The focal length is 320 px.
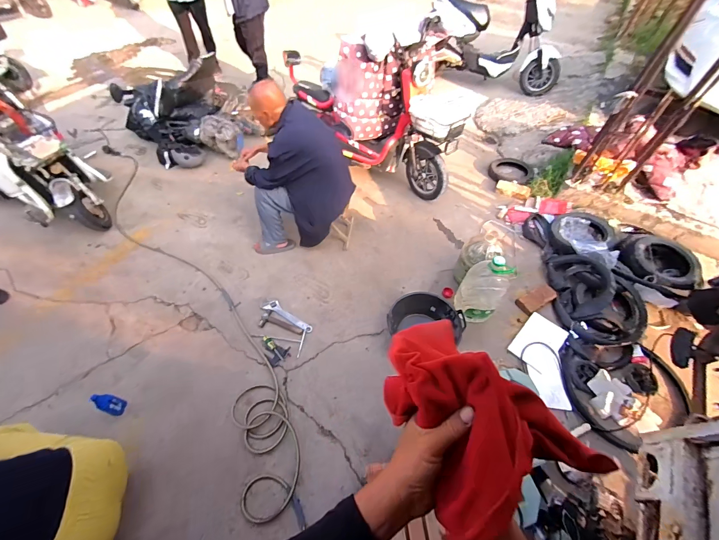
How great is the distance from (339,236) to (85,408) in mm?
1457

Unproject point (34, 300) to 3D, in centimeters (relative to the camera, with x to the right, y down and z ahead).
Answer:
(-180.4, 16.7, 176.1)

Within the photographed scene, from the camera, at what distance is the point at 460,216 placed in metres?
2.186

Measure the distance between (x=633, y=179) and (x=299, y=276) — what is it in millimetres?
2218

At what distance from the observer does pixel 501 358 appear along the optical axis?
1.608m

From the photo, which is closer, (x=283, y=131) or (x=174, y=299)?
(x=283, y=131)

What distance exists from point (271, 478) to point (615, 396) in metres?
1.614

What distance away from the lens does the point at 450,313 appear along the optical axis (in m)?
1.640

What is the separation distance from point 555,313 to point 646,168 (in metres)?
1.164

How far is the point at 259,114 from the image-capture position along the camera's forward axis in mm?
1524

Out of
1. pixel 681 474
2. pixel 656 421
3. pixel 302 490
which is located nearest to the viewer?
pixel 681 474

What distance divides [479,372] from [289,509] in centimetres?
123.3

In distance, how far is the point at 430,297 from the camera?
1.668 m

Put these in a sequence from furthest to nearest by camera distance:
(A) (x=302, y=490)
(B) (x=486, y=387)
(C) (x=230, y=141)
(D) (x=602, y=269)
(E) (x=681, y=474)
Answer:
1. (C) (x=230, y=141)
2. (D) (x=602, y=269)
3. (A) (x=302, y=490)
4. (E) (x=681, y=474)
5. (B) (x=486, y=387)

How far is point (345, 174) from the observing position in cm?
187.6

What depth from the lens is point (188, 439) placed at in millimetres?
1367

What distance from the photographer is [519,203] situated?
7.395ft

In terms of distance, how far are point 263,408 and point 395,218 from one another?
1.406 meters

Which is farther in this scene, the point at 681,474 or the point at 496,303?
the point at 496,303

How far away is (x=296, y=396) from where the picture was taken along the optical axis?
4.832 ft

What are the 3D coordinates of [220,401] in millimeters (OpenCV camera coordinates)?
(-642, 604, 1464)

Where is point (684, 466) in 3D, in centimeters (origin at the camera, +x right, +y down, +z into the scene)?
(82.8, 50.0, 80.9)
